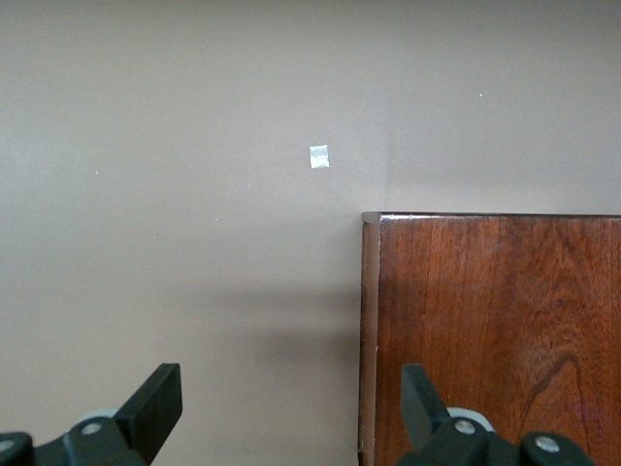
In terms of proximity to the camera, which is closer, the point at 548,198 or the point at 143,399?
the point at 143,399

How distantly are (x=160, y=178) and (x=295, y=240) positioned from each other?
0.206 meters

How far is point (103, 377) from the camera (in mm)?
543

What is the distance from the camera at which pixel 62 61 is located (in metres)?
0.516

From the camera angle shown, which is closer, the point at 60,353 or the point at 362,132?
the point at 362,132

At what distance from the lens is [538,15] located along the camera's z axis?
48.2 cm

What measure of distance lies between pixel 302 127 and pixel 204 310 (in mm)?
287

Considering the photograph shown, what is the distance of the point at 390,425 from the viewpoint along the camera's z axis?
1.024 feet

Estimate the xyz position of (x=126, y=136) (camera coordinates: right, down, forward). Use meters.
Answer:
(-0.259, -0.140, 0.518)

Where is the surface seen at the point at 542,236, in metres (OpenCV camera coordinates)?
(0.184, -0.001, 0.299)

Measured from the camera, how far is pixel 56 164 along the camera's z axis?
0.526 m

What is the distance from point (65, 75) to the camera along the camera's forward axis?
517 mm

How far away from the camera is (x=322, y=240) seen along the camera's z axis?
515 millimetres

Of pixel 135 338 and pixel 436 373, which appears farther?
pixel 135 338

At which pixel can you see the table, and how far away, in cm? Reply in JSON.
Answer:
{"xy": [495, 311], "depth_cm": 30.3}

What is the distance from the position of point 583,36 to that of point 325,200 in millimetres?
393

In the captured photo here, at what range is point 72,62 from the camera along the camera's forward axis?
0.515 m

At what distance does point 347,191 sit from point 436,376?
272mm
